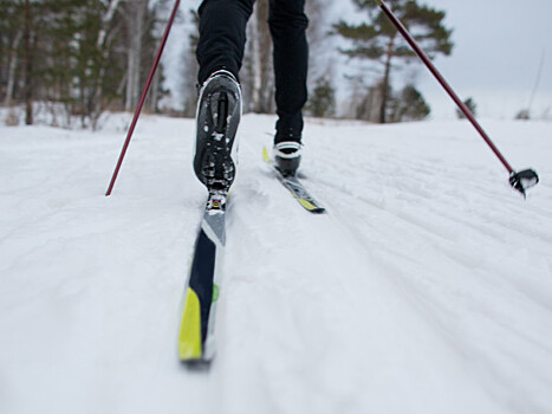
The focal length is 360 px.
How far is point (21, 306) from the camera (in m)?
0.56
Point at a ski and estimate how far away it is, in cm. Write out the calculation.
Location: (203, 284)
Edge pixels: (193, 361), (218, 192)
Apparent span = √((218 − 193)² + (361 − 192)²) = 171 px
Actual span ≈ 29.2 cm
Distance from the camera = focal length × actual span / apparent span = 360 × 29.2 / 171 = 61.5 cm
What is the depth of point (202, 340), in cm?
52.5
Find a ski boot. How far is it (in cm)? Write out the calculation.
Location: (218, 133)
Edge pixels: (221, 70), (222, 207)
Apparent span = √((222 − 221)² + (207 − 70)²) = 137 px
Actual span ≈ 34.7 cm
Distance from the camera = focal length × actual span / apparent span = 360 × 34.7 / 137 = 91.2 cm
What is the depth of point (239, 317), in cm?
57.2
